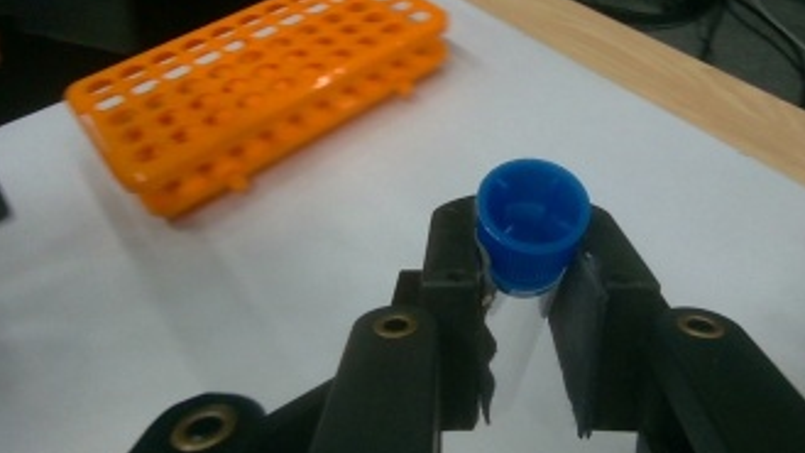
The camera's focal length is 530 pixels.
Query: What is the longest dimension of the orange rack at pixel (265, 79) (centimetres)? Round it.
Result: Looks like 24 centimetres.
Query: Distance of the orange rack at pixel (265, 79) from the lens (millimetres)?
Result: About 348 millimetres from the camera.
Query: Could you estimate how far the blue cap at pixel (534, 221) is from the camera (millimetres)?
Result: I'd estimate 80 millimetres.
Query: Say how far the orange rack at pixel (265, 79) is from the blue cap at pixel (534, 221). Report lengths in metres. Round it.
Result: Around 0.32 metres, point to point.
